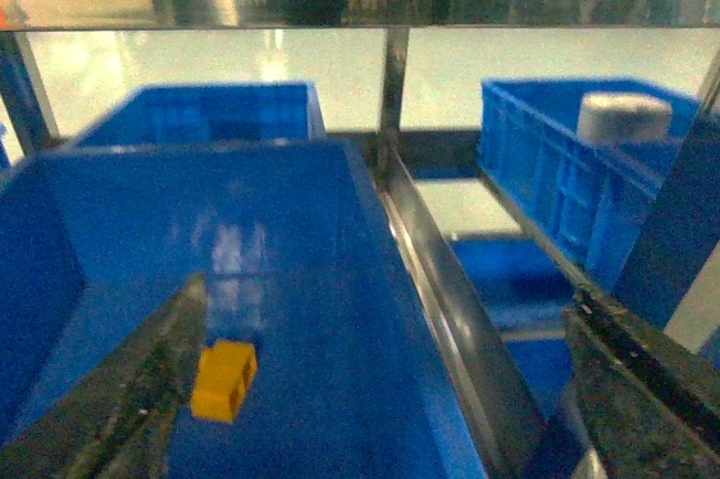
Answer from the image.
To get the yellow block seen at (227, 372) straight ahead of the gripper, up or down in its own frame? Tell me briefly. Go down.
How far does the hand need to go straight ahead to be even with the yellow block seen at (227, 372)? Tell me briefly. About 23.7 cm, forward only.
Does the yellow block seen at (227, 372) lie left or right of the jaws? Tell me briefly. I'd say left.
